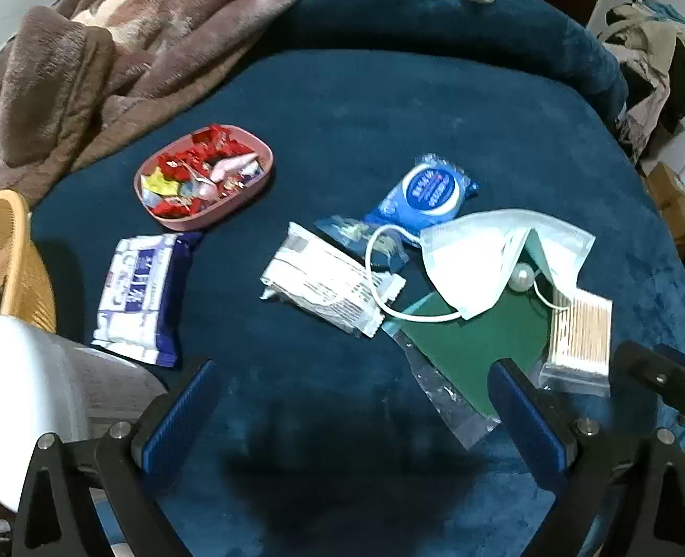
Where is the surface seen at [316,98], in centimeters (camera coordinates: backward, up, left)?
(-40.0, 25.4, 4.0)

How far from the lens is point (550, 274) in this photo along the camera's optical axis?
0.698ft

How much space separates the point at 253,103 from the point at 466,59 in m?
0.439

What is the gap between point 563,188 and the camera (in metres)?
0.331

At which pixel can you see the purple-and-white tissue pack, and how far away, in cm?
(143,297), 22.2 cm

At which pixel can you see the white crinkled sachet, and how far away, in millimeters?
(328, 287), 228 millimeters

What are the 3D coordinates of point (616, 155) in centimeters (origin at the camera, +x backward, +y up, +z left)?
(-39.0, 22.2, -49.7)

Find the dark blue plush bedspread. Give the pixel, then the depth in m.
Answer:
(411,105), 0.399 m

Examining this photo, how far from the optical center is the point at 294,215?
0.962 feet

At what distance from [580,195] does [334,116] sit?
346mm

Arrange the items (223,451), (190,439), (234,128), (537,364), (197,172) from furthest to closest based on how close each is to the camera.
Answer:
(234,128), (197,172), (537,364), (223,451), (190,439)

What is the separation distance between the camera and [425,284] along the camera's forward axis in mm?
258

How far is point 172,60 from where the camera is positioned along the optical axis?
352mm

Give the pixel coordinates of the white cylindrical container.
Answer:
[21,406]

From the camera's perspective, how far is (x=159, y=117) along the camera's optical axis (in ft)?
1.213

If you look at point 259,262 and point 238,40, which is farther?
point 238,40

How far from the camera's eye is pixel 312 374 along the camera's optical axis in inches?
8.78

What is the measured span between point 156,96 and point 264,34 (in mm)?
231

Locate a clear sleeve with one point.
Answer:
(468, 339)

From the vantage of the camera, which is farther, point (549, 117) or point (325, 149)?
point (549, 117)

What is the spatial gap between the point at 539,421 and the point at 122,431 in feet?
0.372

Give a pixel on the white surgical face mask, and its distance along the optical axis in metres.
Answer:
(494,261), 0.232 metres

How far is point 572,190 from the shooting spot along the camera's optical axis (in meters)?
0.331
